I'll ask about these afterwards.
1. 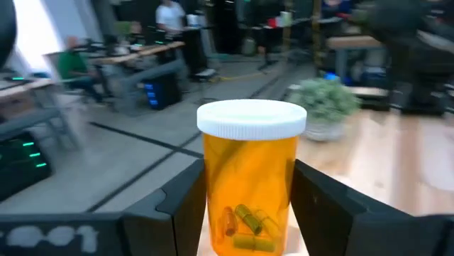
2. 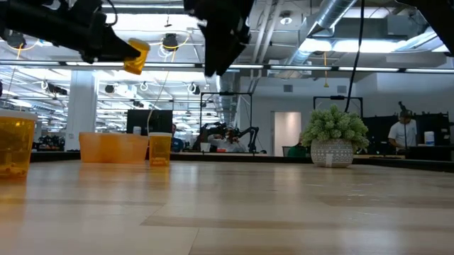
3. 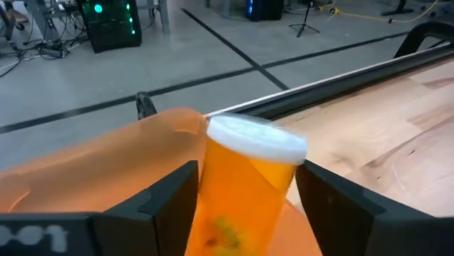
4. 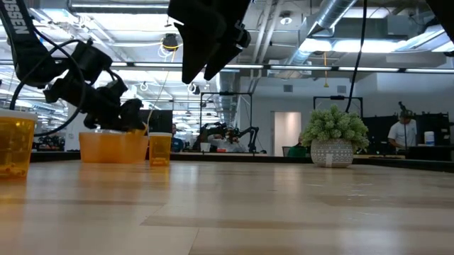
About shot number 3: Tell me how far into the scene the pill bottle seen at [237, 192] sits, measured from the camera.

10 centimetres.

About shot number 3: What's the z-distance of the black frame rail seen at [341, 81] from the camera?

32 centimetres.

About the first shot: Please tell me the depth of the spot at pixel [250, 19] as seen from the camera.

470 centimetres.

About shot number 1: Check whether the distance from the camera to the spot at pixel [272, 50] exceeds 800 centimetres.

No.

